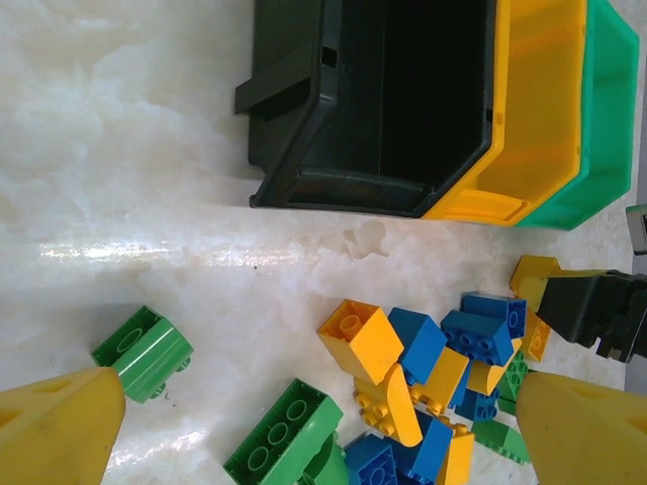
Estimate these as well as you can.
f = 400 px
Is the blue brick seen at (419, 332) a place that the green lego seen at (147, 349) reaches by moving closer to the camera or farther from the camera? Farther.
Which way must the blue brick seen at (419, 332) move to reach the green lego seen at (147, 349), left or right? Left.
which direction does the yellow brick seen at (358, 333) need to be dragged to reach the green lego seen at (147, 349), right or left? Left.
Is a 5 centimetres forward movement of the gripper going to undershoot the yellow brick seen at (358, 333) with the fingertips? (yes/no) Yes.
